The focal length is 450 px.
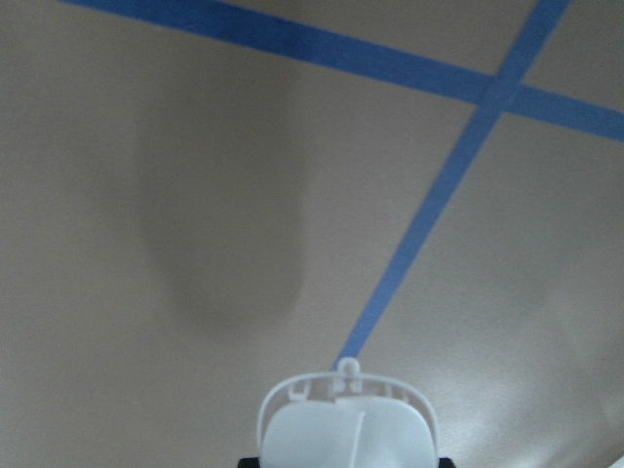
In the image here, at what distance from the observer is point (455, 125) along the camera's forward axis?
16.4 centimetres

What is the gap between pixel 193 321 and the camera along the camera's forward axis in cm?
21.2

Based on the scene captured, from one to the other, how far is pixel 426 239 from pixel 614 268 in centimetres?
11.0

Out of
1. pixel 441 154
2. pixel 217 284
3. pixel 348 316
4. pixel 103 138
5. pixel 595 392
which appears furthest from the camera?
pixel 595 392

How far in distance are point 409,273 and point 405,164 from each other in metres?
0.06

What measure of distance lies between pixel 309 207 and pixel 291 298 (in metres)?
0.05

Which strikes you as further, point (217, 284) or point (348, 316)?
point (348, 316)

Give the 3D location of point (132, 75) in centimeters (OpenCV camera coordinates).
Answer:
(-5.5, -4.9, 13.9)

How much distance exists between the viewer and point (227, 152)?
16.0 cm

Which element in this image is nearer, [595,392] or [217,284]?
[217,284]

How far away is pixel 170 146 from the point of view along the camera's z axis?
15.6 cm

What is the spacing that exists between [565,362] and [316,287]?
0.600 feet

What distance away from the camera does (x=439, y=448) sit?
330 millimetres

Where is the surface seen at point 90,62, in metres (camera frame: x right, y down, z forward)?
(-0.066, -0.052, 0.135)

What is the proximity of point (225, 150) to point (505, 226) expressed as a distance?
126 mm

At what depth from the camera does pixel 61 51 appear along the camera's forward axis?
0.13m

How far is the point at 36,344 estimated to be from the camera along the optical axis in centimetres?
20.8

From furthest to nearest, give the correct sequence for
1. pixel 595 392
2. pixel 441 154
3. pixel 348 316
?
pixel 595 392
pixel 348 316
pixel 441 154

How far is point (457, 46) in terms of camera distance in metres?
0.15

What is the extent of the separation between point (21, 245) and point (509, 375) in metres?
0.27

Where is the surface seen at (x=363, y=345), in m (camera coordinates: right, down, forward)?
(0.027, 0.058, 0.240)

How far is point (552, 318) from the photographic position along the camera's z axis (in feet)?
0.82
